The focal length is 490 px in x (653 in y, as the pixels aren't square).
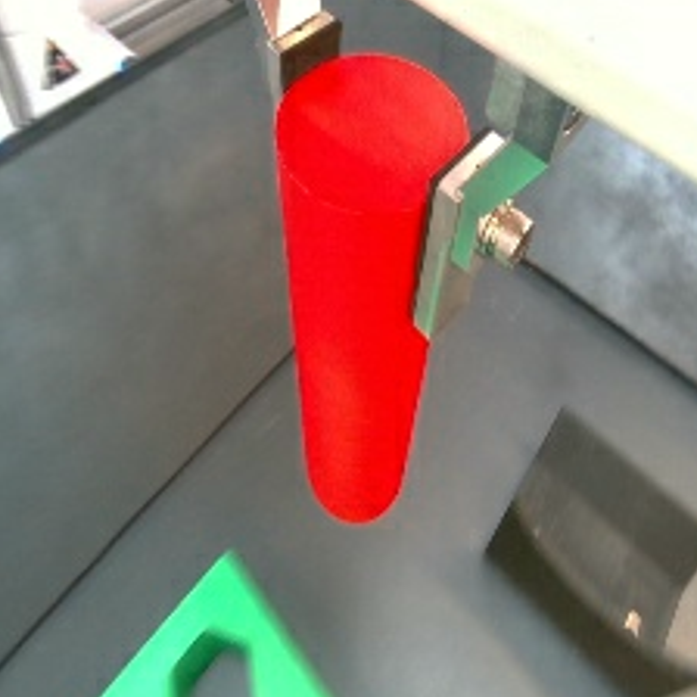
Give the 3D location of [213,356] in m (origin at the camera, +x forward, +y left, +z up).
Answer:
(0.405, 0.113, -0.005)

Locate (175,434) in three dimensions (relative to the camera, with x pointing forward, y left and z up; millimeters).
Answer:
(388, 138, -51)

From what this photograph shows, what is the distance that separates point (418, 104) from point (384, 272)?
3.7 centimetres

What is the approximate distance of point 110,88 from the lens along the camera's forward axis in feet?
1.170

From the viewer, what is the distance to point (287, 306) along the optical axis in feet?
1.458

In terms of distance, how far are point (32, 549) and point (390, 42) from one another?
1.509ft

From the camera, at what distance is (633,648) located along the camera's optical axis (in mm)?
297

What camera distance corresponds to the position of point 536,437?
42.1cm

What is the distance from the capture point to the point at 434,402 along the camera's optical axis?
0.434 meters

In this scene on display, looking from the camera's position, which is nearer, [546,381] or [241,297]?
[241,297]

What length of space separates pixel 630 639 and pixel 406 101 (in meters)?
0.286

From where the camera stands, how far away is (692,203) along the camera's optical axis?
0.426 metres

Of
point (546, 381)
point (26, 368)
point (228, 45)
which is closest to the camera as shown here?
point (26, 368)

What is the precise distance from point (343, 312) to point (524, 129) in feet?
0.212

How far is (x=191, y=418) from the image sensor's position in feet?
1.297

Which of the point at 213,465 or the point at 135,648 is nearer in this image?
the point at 135,648

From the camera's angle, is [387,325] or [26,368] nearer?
[387,325]

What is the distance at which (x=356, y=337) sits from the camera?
153 mm

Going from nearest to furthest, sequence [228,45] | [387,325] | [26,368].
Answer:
[387,325] → [26,368] → [228,45]

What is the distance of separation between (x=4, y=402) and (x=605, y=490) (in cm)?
43.8

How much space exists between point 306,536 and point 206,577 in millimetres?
87

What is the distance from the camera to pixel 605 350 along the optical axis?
0.465 metres

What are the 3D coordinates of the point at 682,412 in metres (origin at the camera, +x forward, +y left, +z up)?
(0.436, -0.296, -0.042)
